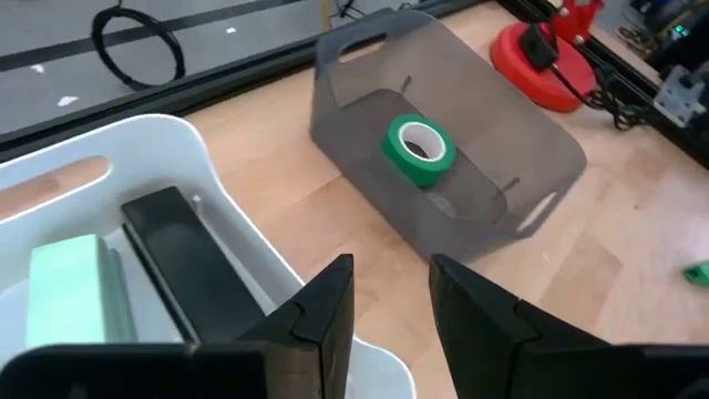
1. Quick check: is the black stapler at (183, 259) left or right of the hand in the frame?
left
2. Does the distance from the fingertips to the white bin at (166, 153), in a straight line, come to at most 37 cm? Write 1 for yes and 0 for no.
1
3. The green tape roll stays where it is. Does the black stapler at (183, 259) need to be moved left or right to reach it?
right
